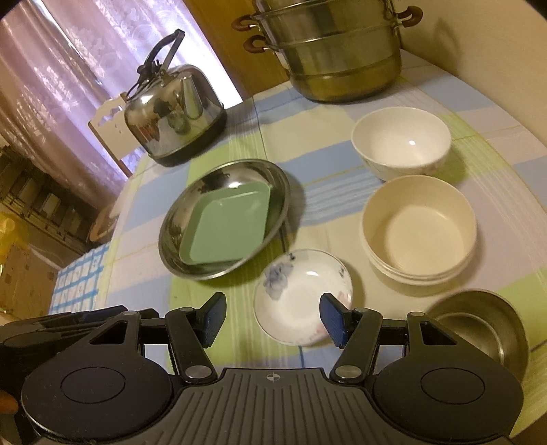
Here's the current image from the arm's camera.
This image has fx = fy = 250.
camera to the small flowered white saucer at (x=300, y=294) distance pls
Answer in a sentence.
Its depth is about 269 mm.
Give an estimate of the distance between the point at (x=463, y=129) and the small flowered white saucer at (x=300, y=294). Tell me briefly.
approx 357 mm
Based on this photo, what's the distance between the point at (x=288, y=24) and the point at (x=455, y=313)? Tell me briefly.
Somewhere around 476 mm.
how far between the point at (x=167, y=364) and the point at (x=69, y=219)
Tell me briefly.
Estimated: 2245 mm.
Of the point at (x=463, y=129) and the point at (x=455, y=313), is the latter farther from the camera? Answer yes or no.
no
